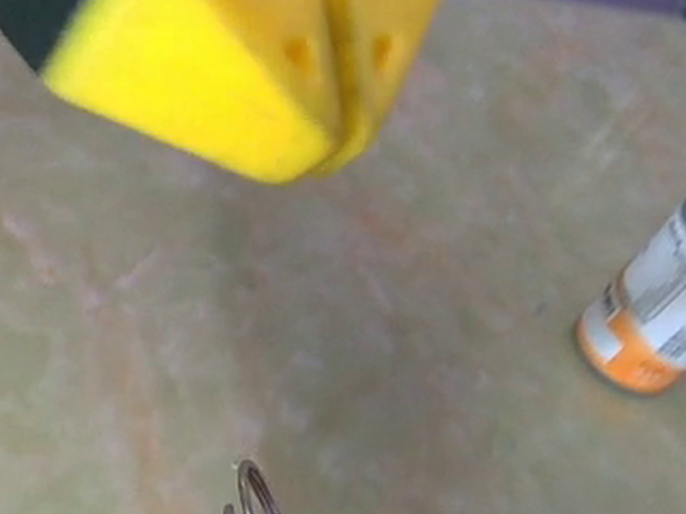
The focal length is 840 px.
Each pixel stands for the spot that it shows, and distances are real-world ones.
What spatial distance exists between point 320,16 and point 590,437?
0.317 m

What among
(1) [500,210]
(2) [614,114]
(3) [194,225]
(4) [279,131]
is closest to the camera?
(4) [279,131]

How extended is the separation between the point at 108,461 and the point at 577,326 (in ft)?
0.792

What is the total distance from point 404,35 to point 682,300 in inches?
11.26

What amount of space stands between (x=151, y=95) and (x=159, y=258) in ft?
0.873

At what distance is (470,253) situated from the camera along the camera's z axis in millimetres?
447

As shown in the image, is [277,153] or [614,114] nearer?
[277,153]

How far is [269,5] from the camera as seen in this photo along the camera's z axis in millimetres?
107

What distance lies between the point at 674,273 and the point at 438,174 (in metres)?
0.150

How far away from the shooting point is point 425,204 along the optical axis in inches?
18.22

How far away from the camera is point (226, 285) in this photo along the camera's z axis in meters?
0.373

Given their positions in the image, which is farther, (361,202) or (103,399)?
(361,202)

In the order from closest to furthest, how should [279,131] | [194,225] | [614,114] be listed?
[279,131] → [194,225] → [614,114]

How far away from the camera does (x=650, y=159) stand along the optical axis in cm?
57.2

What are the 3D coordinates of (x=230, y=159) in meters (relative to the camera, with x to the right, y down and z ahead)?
(-0.016, -0.014, 0.119)

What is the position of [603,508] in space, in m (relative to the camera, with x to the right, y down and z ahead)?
(0.109, 0.107, 0.362)

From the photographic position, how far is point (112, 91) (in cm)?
11.3

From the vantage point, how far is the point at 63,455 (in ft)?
0.950

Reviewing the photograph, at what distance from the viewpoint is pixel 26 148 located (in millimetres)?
389

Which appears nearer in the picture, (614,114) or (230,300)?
(230,300)

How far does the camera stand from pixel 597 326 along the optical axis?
409mm

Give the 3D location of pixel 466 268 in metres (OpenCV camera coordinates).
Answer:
(0.061, 0.007, 0.438)
